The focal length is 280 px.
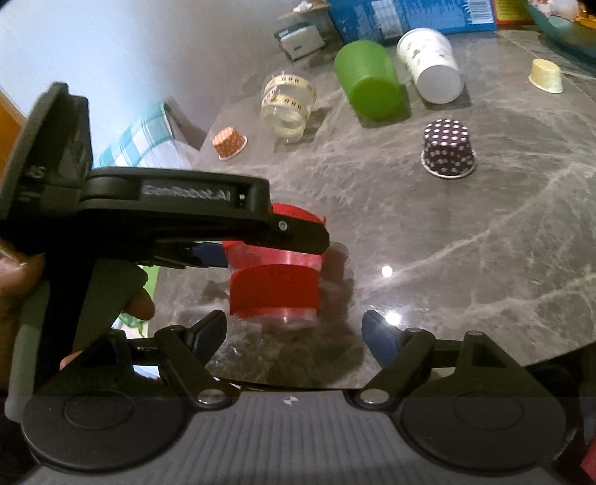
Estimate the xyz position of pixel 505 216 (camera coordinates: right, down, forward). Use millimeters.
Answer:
(147, -23, 153)

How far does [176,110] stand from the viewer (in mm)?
753

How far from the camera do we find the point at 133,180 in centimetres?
9.4

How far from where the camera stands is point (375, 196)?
21.6 cm

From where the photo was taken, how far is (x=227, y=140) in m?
0.347

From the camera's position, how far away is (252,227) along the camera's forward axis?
117mm

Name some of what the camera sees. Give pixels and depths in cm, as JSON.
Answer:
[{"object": "tabletop", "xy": [466, 243], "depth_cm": 16.0}]

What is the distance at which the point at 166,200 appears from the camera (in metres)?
0.098

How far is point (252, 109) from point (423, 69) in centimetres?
30.7

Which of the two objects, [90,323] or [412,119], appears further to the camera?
[412,119]

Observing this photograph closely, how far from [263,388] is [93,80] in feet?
3.351

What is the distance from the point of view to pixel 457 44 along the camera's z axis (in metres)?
0.294

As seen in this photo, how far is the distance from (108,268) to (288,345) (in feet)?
0.410

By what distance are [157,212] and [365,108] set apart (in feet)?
0.805

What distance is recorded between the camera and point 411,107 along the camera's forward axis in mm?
255

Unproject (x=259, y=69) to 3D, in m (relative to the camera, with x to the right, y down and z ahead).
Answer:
(-0.089, -0.447, 0.581)

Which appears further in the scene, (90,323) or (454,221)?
(454,221)

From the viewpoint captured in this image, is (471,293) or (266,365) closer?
(471,293)
